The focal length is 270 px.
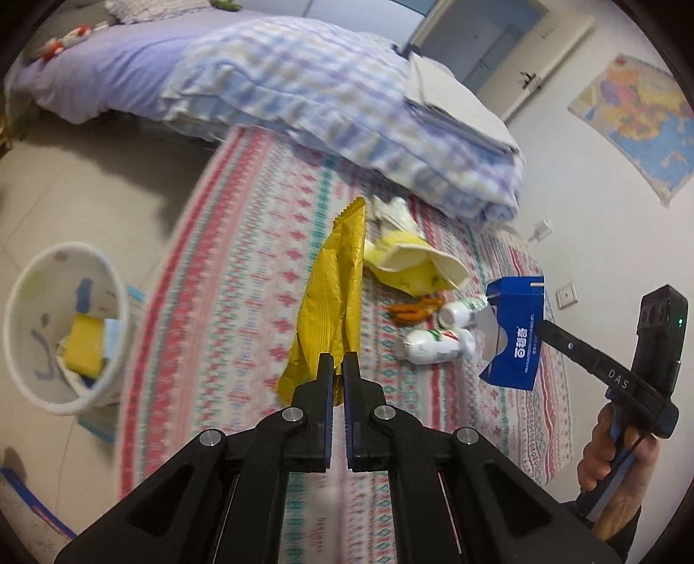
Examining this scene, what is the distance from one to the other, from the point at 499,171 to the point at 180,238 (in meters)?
0.44

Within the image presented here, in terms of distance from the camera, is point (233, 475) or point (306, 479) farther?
point (306, 479)

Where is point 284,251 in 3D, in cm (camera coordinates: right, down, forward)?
(-5.7, -4.1, 26.3)

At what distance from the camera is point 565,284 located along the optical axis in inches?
27.91

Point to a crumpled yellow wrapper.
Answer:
(334, 295)

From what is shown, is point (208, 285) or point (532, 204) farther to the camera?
point (532, 204)

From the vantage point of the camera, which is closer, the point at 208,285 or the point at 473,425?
the point at 208,285

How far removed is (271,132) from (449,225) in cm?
32.2

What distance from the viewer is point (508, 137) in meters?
0.32

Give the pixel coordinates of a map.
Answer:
(637, 122)

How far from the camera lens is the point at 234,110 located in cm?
30.5

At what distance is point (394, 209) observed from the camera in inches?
12.54

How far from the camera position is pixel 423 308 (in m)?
0.29

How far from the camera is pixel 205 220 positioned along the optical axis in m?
0.24

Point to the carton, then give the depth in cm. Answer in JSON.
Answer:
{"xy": [515, 330], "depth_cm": 22.4}

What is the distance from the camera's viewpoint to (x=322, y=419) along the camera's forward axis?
0.07 meters

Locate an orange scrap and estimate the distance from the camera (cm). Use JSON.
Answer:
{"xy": [414, 310], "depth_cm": 28.7}

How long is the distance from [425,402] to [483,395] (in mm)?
106

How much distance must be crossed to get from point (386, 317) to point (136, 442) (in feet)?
0.87

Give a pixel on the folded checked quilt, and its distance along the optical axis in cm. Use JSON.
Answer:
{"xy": [347, 104], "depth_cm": 29.9}

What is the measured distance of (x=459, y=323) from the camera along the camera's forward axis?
29.8 cm

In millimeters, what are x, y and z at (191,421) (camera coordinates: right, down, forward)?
(-112, 97, 160)

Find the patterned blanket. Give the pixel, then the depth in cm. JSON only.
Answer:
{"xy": [243, 269], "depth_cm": 23.5}
